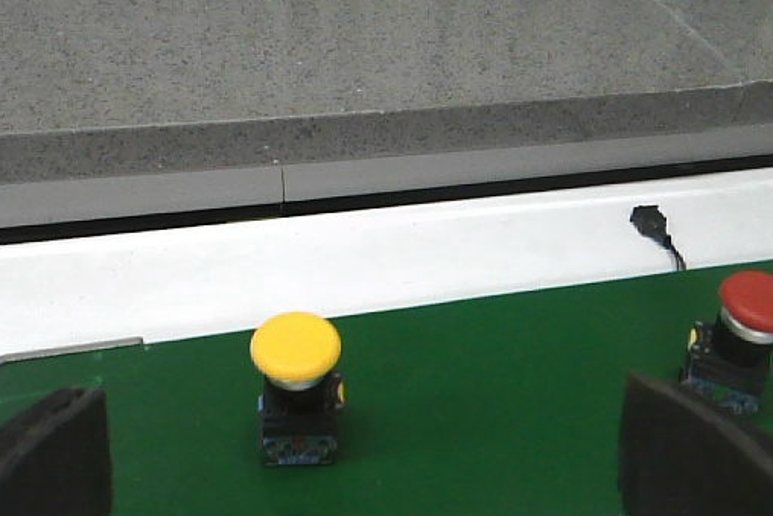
Tapping the yellow button located at <295, 347> on its left side as the camera sees it: will that move the yellow button located at <295, 347> away from the red button located at <760, 300>? Return JSON.
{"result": "no"}
If a pointer moved straight across the picture from left to right, would it pass the red button located at <760, 300> before the yellow button located at <295, 347>? Return JSON.
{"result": "no"}
